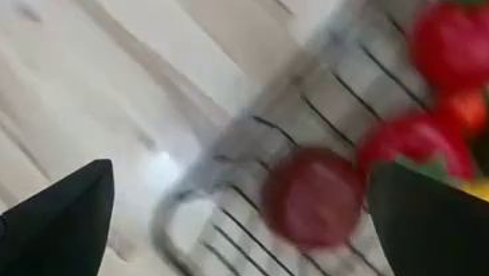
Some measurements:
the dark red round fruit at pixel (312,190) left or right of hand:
Right.
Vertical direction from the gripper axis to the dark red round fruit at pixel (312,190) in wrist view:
Down.
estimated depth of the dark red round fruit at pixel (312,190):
26.5 cm.
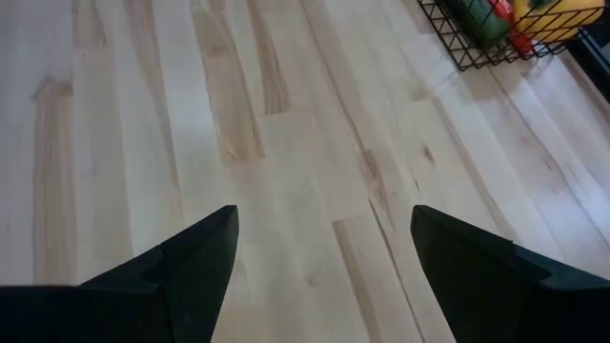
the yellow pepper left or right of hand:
Right.
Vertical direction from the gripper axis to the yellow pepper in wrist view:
Up.
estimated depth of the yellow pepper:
36.9 cm.
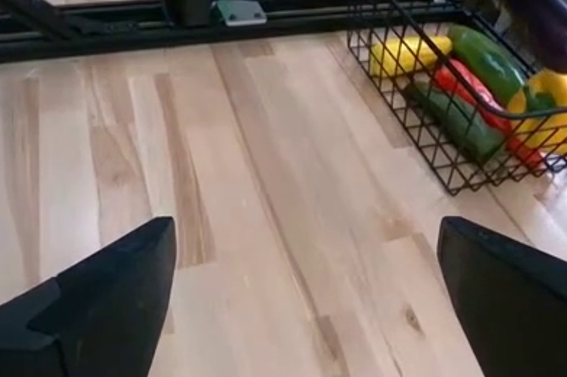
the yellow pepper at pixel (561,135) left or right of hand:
Right.
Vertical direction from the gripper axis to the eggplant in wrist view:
Up.
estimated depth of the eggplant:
36.0 cm.
